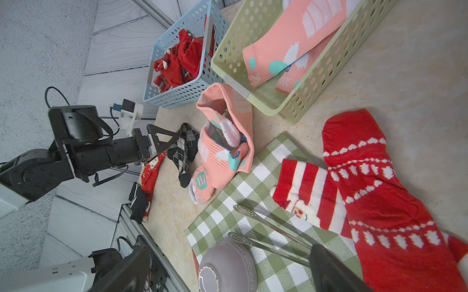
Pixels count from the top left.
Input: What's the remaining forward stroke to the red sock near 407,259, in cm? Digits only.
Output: 4.6
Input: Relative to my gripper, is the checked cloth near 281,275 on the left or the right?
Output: right
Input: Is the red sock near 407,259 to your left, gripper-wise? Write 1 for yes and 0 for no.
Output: 0
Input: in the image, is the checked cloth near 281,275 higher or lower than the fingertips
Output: lower
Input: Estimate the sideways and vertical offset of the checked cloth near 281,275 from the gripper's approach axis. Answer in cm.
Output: right: 7.9, down: 18.5
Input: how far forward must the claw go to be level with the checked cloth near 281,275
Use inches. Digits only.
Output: 3.6
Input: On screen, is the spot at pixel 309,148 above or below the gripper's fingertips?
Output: above
